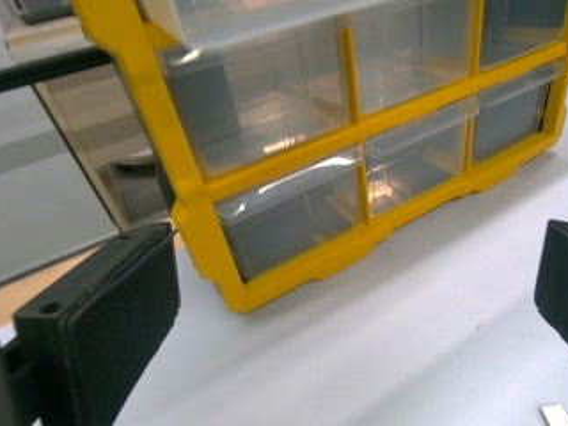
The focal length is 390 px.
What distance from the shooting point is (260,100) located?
9.41 inches

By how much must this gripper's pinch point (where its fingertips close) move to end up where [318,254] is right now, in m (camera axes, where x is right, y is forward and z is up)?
(0.010, 0.203, -0.027)

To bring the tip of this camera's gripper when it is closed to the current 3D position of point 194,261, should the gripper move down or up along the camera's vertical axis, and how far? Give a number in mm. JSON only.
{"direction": "down", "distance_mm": 25}

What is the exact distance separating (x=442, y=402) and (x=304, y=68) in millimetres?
223

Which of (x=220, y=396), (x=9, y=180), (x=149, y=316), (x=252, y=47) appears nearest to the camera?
(x=149, y=316)

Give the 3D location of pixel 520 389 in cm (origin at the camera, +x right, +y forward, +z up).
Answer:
(14.4, 22.1, -10.8)

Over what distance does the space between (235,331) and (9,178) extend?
47.17 inches

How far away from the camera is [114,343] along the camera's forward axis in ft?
0.231

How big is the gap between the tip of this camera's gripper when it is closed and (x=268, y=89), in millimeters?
154

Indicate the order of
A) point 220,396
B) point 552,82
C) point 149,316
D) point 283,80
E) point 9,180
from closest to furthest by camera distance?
point 149,316
point 283,80
point 220,396
point 552,82
point 9,180

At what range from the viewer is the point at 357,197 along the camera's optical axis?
0.317m

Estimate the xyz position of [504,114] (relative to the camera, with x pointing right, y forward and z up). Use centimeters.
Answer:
(21.5, 35.6, 9.6)

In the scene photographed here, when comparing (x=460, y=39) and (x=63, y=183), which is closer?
(x=460, y=39)

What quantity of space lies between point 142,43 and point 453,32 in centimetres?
22.3

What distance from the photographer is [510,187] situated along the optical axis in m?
0.372

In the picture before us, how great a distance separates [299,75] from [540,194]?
274mm

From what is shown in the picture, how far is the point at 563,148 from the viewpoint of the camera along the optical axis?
40.6 centimetres

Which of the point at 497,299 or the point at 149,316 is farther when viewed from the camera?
the point at 497,299

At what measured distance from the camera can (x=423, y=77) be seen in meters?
0.289

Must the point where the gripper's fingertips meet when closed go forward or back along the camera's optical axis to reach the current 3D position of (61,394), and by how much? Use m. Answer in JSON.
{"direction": "back", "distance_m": 0.051}

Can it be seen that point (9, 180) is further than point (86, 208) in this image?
No

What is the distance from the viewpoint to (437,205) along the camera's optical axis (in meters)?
0.355

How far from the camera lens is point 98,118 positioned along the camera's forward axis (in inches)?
49.56

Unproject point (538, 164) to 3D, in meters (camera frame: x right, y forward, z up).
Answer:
(0.275, 0.392, 0.053)

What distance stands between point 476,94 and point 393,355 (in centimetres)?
22.5

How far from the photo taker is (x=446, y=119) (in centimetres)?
30.5

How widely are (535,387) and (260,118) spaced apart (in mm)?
237
